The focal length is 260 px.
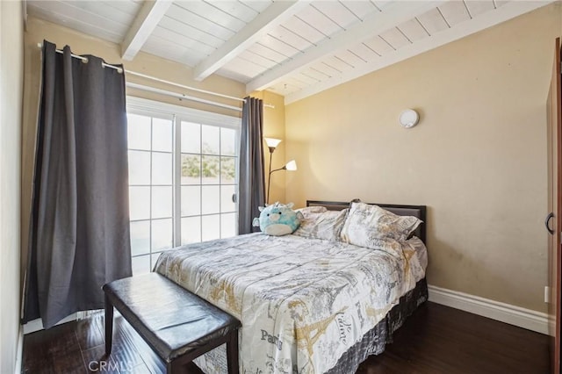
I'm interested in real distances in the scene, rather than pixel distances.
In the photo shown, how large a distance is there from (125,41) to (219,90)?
3.61ft

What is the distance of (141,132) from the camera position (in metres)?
2.77

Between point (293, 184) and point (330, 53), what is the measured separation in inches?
73.9

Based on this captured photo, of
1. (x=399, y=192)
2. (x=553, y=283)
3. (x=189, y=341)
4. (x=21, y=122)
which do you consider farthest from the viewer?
(x=399, y=192)

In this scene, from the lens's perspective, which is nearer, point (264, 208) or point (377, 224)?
point (377, 224)

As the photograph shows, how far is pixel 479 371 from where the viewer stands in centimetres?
162

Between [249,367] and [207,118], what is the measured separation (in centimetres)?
266

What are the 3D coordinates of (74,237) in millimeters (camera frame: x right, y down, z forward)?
(-1694, 414, 2154)

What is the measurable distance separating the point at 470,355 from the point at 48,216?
129 inches

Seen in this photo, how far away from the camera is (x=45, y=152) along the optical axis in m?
2.06

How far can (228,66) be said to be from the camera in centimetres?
309

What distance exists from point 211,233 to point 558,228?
9.88 feet

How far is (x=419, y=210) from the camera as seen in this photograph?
2.59 m

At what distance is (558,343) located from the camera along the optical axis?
1.26 metres

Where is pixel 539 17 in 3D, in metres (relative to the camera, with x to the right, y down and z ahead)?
(1.97, -1.29, 2.00)

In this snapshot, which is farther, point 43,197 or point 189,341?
point 43,197

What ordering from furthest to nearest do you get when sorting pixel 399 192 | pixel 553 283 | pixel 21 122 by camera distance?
pixel 399 192
pixel 21 122
pixel 553 283

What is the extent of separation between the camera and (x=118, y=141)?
8.07ft

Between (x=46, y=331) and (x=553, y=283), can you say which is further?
(x=46, y=331)

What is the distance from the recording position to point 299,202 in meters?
3.78

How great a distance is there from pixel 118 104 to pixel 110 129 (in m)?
0.25

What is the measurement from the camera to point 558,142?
1.22m

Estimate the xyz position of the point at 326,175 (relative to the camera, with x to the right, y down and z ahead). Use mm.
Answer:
(591, -155, 3436)
